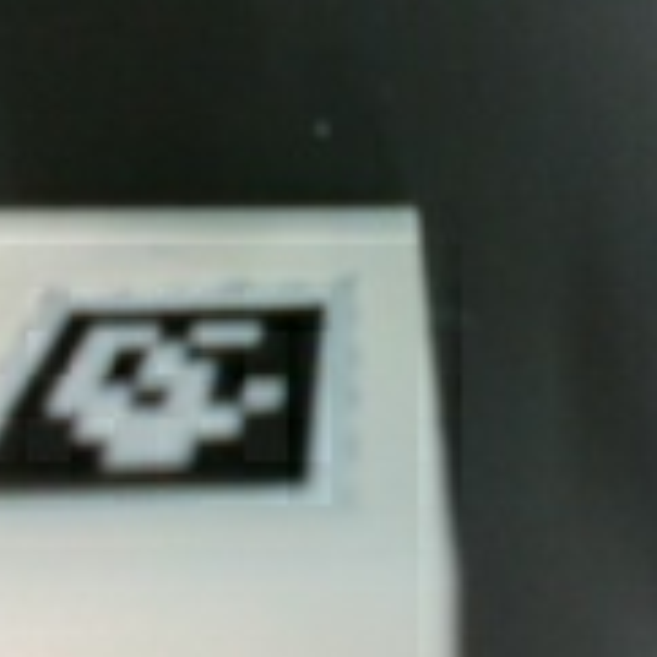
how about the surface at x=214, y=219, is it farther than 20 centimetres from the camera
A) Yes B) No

B

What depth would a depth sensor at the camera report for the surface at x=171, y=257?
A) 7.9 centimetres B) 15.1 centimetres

A

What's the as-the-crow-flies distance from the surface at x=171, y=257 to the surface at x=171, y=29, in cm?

1.3 centimetres.

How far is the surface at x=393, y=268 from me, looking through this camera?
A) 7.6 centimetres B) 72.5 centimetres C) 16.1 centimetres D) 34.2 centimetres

A

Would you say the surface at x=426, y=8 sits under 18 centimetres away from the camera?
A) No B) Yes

B

